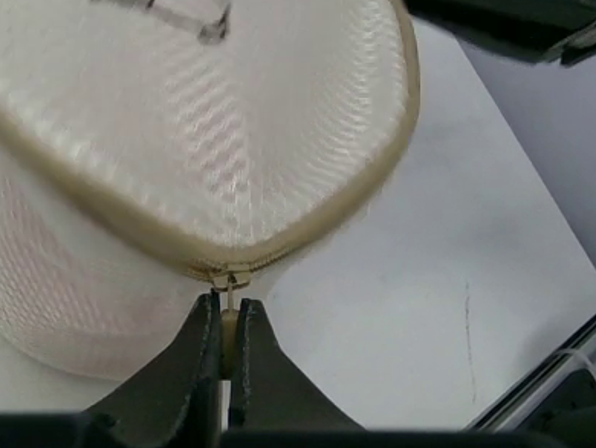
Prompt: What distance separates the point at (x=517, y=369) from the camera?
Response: The point at (x=517, y=369) sits about 19.2 inches away.

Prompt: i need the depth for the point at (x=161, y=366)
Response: Depth: 3.8 inches.

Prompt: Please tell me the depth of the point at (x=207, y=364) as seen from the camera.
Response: I'd say 3.8 inches.

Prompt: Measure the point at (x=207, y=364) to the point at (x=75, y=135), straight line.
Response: About 2.8 inches.

